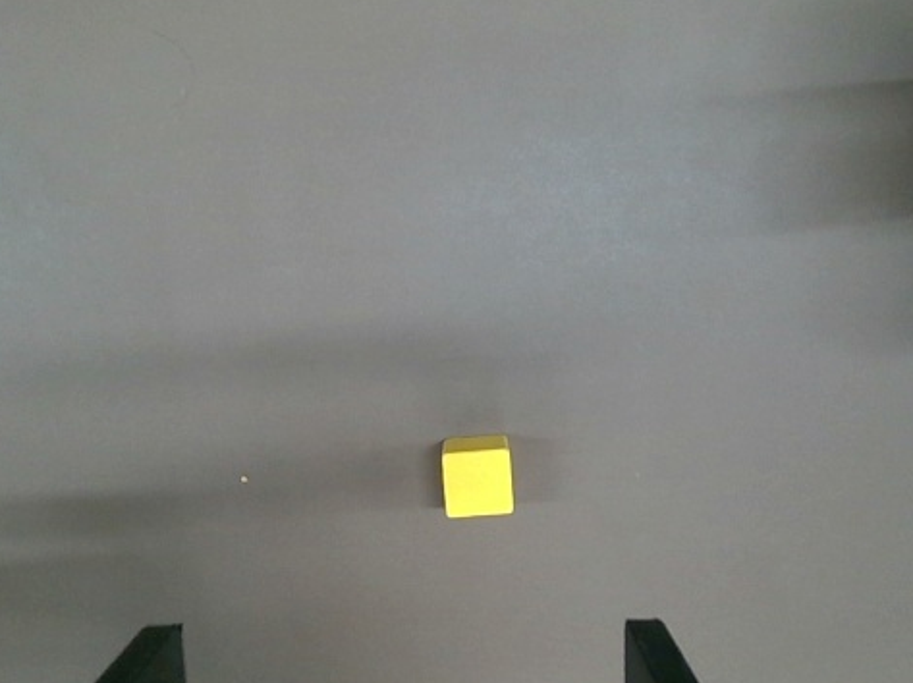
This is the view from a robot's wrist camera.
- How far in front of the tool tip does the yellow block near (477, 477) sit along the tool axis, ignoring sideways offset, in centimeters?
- 37.8 cm
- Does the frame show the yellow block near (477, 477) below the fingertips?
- no
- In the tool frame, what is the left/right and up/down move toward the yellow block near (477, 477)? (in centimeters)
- 3.1 cm to the right, then 6.8 cm down
